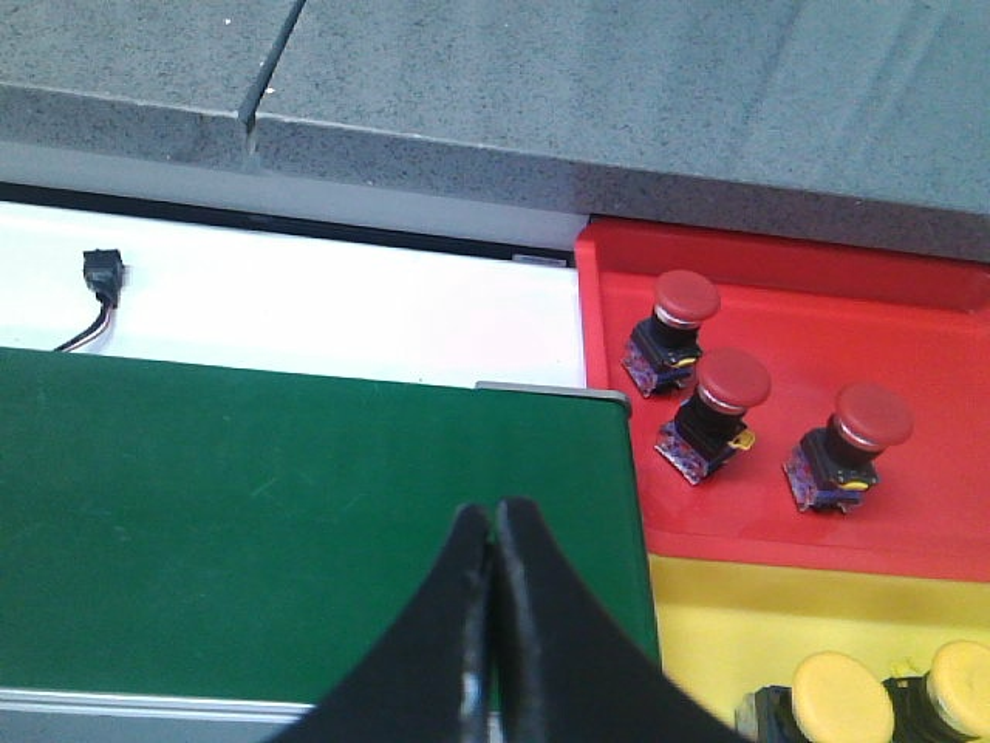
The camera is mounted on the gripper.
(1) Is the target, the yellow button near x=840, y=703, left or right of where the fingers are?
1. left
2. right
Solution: 2.
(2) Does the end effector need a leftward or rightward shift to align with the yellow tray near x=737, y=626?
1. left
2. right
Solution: 2.
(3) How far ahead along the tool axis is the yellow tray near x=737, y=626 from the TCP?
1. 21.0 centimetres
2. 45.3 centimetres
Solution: 1.
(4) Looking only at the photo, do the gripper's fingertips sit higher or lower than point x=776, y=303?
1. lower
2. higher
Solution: 1.
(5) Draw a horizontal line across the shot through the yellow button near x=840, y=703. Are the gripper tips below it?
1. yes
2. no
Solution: 2.
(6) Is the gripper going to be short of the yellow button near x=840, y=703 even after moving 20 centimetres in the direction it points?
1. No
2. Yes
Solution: 1.
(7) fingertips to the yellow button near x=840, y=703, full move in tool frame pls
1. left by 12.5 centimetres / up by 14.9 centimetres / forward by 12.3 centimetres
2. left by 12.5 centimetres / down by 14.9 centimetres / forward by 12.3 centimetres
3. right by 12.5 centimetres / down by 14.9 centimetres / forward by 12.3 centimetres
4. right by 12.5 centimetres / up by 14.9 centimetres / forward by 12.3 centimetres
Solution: 3.
